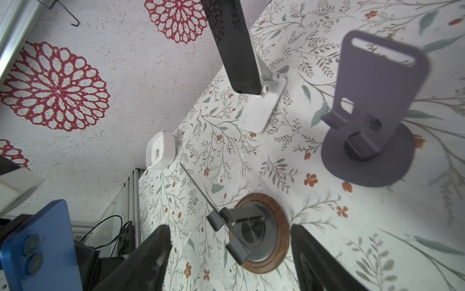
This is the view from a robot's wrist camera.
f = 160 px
If this photo were cropped to just its right half, would most of the blue phone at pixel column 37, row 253 survive the crop?
no
If you read the photo like a line of English text, does the blue phone come after or before the middle?
before
